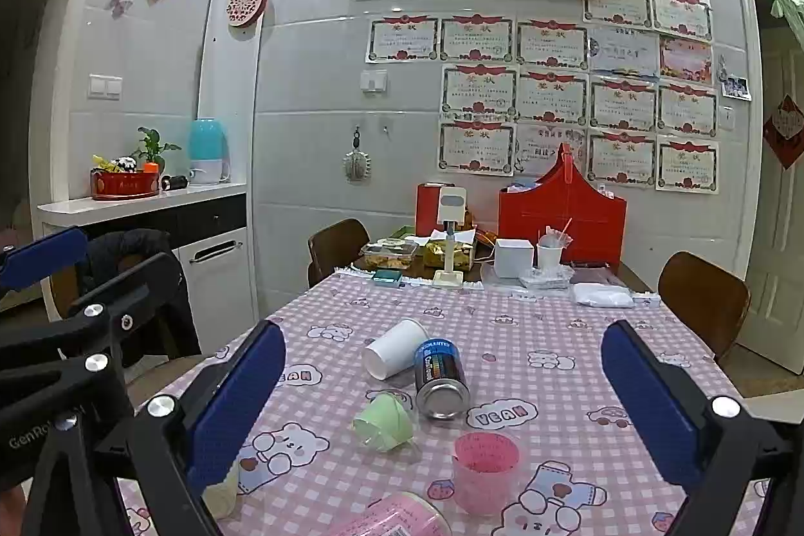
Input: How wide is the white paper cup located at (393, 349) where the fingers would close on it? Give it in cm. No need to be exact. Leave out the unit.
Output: 6
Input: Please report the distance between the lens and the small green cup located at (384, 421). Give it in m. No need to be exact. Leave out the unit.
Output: 0.37
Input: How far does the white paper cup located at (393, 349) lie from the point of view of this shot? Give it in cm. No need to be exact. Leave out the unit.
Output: 54
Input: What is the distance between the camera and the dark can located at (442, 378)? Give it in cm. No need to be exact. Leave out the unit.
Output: 44
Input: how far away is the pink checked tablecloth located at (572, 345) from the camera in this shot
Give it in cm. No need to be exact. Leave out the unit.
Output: 65
